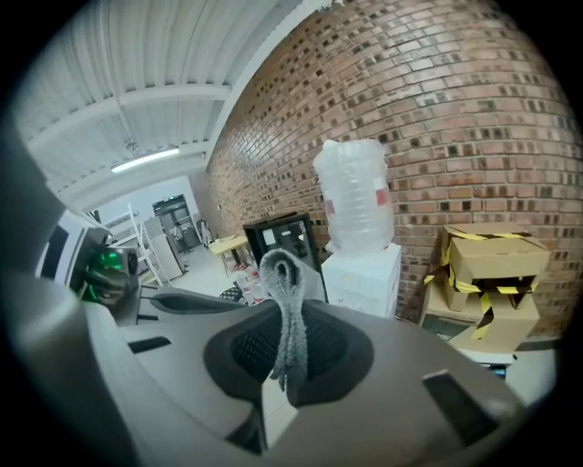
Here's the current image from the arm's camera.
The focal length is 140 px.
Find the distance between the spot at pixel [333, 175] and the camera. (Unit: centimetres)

47.5 centimetres

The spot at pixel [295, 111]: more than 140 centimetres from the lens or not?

no

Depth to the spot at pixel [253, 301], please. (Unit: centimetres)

152.9 centimetres

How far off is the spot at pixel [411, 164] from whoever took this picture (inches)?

19.4 inches

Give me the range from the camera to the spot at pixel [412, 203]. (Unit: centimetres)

55.6 centimetres

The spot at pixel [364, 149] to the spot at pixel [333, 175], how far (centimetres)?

14.4 centimetres

